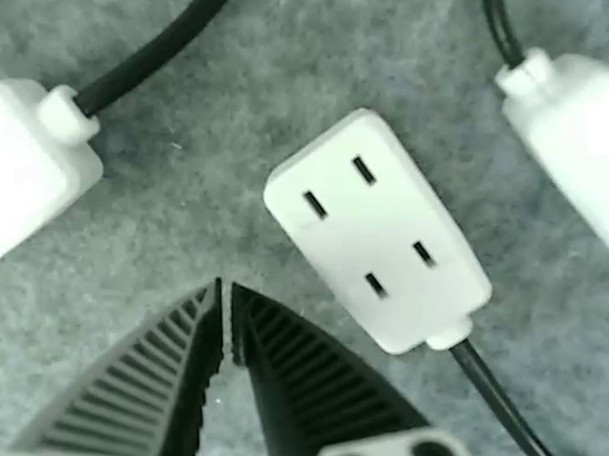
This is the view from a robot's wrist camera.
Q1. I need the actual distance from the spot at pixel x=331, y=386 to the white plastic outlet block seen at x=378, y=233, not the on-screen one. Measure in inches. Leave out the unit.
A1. 1.3

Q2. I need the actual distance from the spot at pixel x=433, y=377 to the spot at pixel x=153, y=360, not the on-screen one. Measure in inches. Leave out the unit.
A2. 3.2

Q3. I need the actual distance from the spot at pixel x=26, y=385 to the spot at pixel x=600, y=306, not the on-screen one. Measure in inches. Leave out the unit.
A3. 6.1

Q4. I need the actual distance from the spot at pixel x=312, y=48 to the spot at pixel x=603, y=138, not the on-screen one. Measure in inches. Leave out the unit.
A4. 2.4

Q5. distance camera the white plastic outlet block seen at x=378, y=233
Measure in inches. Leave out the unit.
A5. 4.3

